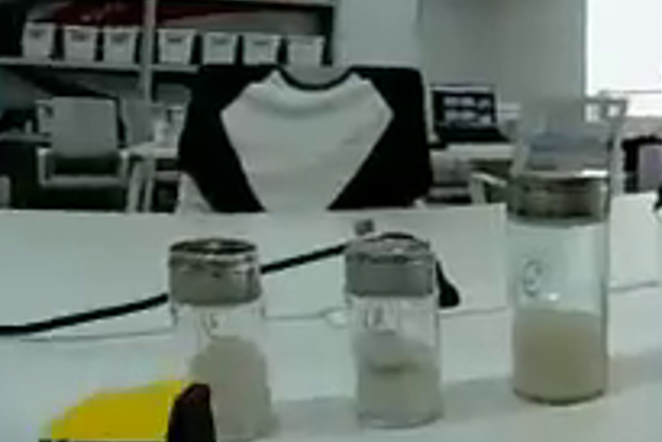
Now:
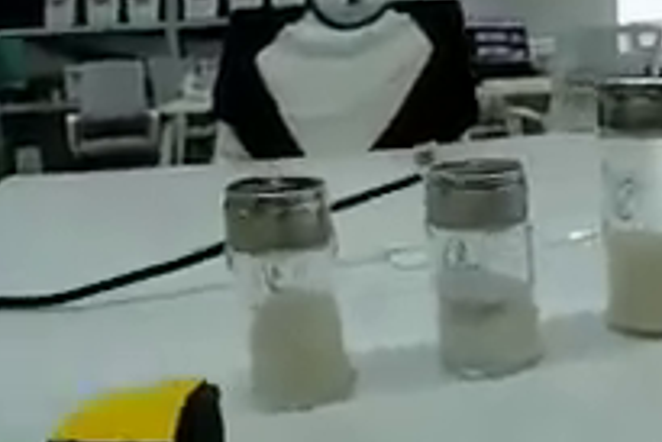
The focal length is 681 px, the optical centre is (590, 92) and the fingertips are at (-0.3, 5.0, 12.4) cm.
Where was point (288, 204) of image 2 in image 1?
[222, 266]
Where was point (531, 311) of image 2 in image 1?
[435, 373]
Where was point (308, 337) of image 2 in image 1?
[237, 383]
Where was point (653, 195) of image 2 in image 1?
[559, 275]
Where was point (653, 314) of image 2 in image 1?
[551, 383]
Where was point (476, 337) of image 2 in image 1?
[389, 392]
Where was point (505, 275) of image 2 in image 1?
[416, 340]
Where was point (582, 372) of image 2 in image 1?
[487, 430]
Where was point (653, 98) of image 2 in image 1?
[555, 192]
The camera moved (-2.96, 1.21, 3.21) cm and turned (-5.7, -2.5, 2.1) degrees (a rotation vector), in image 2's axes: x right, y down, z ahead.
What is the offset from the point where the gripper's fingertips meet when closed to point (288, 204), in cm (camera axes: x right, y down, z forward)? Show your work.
Match in image 1: (222, 266)
Lens distortion: too large to triangulate
Depth ~ 23.2 cm
Right of the camera ~ -11.2 cm
Down from the camera ~ 4.2 cm
Offset = (right, down, depth) - fingertips = (-11.2, 4.2, 23.2) - (-0.3, 5.0, 12.4) = (-10.9, -0.8, 10.8) cm
Between the fingers? no
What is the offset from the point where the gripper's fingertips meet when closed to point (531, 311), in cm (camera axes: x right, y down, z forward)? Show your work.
Match in image 1: (435, 373)
Lens distortion: too large to triangulate
Depth ~ 28.6 cm
Right of the camera ~ -2.6 cm
Down from the camera ~ 9.6 cm
Offset = (right, down, depth) - fingertips = (-2.6, 9.6, 28.6) - (-0.3, 5.0, 12.4) = (-2.3, 4.6, 16.2) cm
Between the fingers? no
